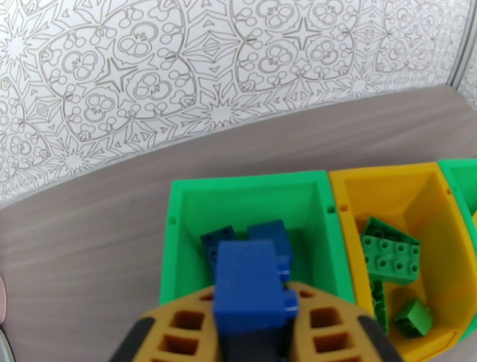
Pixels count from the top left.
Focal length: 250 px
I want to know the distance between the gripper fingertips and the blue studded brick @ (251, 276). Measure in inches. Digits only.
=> 1.1
